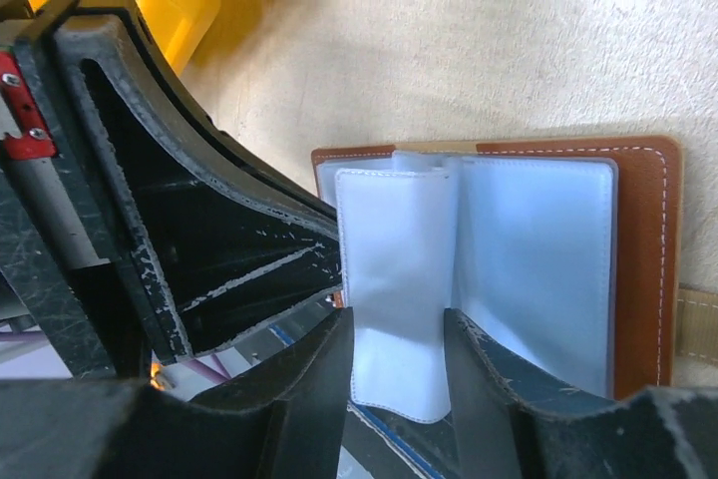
<question>Which side of the brown card holder at (706, 326) do I nudge, left or right, so it ends up closer to the middle of the image?</question>
<answer>right</answer>
<question>In a per-half count of items, which half's total, left or right, does the wallet at (668, 321) not add to?</question>
<answer>left</answer>
